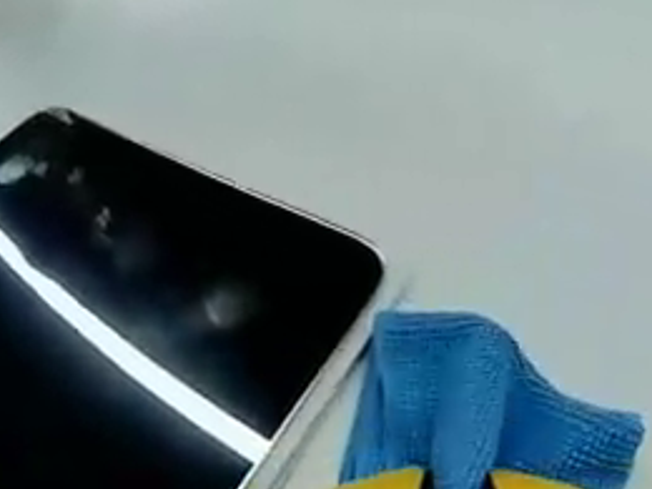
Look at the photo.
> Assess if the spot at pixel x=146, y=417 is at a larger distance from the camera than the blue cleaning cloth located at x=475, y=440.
Yes
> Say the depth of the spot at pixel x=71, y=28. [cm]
36.6 centimeters
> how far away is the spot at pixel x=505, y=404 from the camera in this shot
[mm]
109 millimeters
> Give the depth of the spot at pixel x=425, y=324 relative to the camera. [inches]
5.1 inches
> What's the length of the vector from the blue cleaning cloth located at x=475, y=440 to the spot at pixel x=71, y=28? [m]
0.414 meters
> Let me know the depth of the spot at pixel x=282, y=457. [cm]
12.6 centimeters
